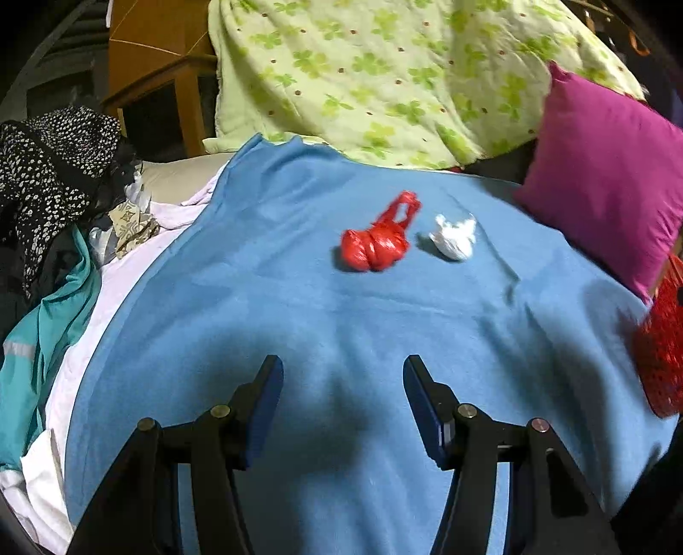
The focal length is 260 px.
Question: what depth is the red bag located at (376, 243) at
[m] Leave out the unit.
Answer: 0.287

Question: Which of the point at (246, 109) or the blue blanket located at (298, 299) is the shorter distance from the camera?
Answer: blue blanket located at (298, 299)

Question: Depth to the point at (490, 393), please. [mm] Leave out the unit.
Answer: 183

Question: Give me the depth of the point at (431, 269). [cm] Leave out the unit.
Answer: 30.5

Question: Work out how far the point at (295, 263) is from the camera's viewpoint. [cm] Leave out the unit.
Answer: 32.1

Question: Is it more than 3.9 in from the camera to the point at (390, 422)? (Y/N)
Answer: Y.

